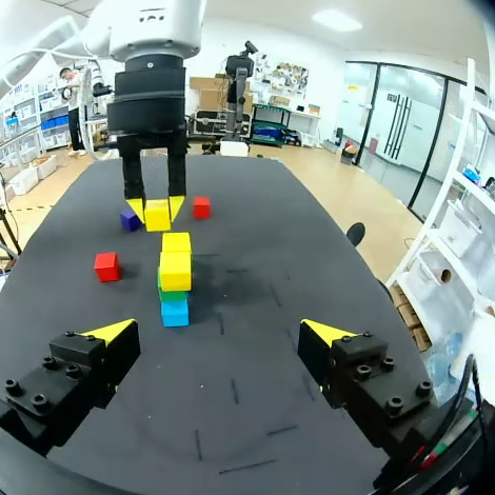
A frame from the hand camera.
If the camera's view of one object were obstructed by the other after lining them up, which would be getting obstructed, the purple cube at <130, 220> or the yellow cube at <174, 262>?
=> The purple cube.
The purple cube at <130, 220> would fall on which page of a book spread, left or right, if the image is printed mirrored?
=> Right.
